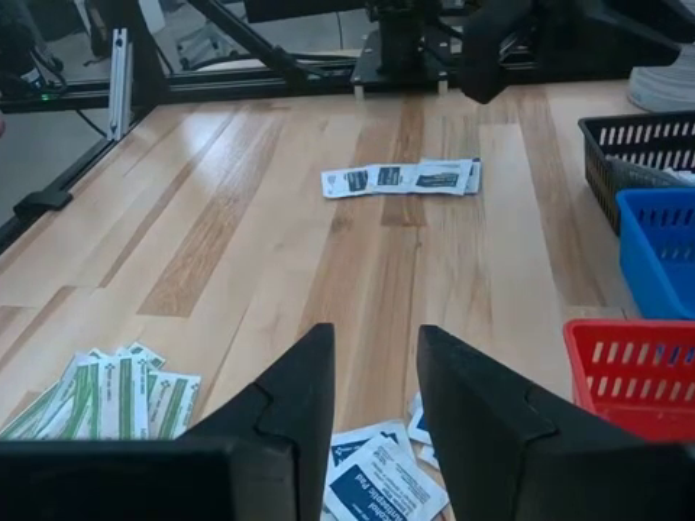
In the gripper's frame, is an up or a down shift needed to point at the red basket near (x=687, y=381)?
Down.
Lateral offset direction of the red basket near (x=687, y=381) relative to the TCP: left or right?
Right.
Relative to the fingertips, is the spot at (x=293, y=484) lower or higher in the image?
Lower.
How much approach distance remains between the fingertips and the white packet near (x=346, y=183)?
36.3 cm.
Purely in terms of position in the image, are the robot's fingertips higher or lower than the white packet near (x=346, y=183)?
Lower.
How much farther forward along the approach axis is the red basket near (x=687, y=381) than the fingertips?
10.3 cm.
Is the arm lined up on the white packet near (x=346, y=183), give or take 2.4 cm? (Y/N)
N.
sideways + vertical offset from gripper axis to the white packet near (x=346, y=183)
Right: 0.3 cm / down: 3.5 cm.
